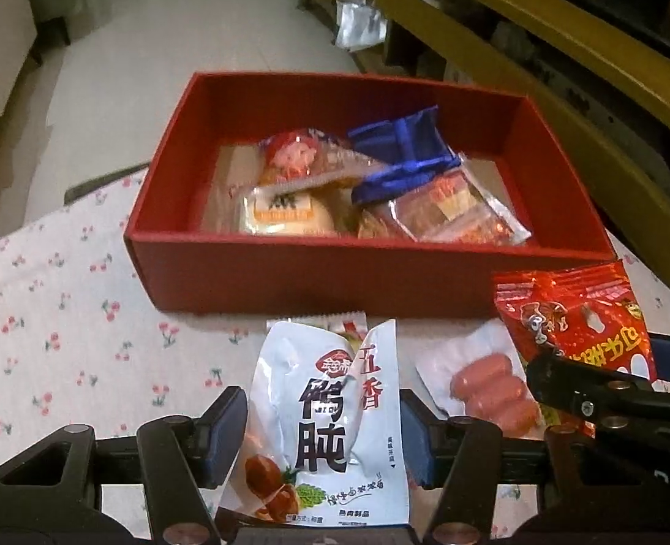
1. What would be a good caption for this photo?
A robot gripper at a white snack pouch in front of a red box of packaged snacks on a cherry-print cloth.
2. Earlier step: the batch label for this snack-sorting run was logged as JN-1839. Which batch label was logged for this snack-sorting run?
The batch label logged was JN-1839.
3. Now find how far the red box seen at (301, 272) is from the blue packet seen at (405, 144). Round it.
~0.15 meters
4. Judge whether the blue packet seen at (405, 144) lies more than 0.8 meters away from the camera.
No
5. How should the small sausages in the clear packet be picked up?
Gently, without squashing them.
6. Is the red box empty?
No, it holds packets.
